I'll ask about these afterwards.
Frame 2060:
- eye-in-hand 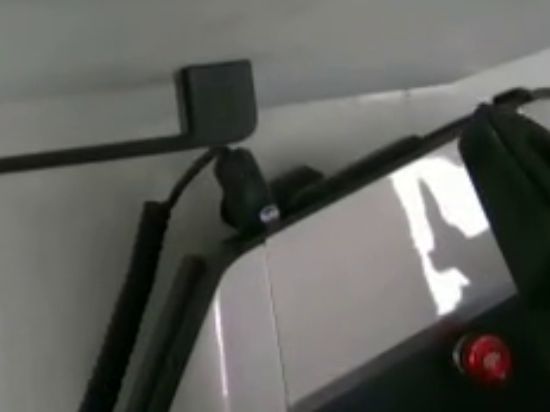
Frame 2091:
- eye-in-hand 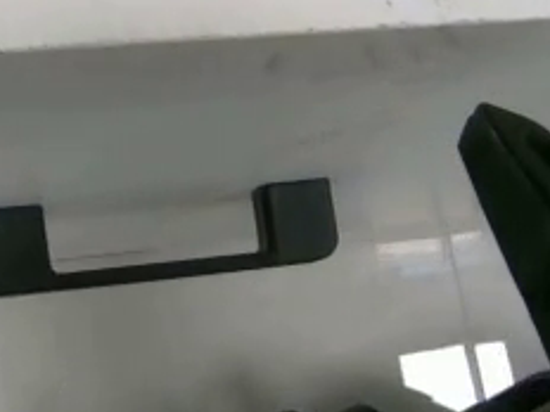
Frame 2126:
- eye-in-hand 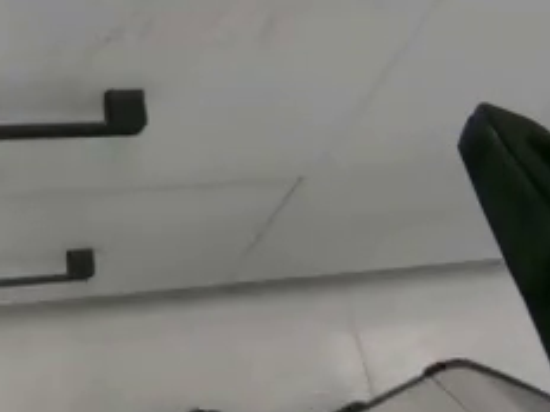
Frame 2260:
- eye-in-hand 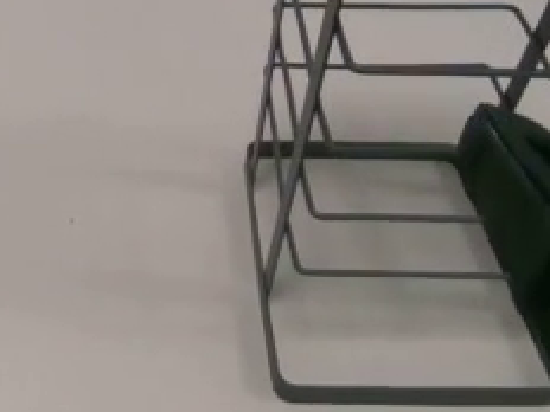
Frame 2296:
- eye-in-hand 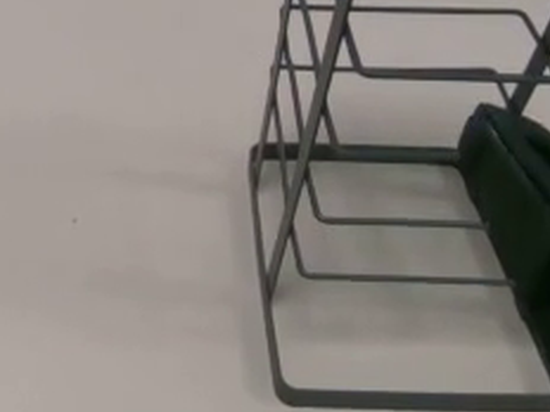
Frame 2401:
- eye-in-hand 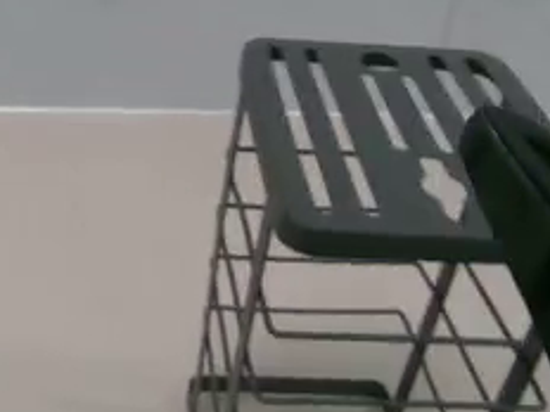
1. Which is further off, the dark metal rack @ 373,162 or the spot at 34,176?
spot at 34,176
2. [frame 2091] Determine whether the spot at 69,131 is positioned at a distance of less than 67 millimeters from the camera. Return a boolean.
false
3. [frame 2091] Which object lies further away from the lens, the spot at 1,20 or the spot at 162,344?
spot at 162,344
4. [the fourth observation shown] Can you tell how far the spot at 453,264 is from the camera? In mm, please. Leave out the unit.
391
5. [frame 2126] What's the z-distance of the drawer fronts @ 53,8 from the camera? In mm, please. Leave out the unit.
315
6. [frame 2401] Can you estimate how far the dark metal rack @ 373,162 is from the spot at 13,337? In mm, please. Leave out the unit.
284
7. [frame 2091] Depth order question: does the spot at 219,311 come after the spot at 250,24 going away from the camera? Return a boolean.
true
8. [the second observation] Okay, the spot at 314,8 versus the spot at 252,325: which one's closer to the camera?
spot at 314,8
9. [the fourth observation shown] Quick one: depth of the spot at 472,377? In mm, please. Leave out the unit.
347
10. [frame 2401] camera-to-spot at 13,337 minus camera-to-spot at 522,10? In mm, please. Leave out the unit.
-407
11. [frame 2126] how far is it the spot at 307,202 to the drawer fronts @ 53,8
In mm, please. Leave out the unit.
282
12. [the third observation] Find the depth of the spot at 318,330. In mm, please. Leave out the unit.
823
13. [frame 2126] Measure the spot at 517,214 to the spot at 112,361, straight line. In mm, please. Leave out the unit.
658
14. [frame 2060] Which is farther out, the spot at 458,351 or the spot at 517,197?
spot at 458,351
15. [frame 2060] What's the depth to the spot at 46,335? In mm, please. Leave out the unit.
569
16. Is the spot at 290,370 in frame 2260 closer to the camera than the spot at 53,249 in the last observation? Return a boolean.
true
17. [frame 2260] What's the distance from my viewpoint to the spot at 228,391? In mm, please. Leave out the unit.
324
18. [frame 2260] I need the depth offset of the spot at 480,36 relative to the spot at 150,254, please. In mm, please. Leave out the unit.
176
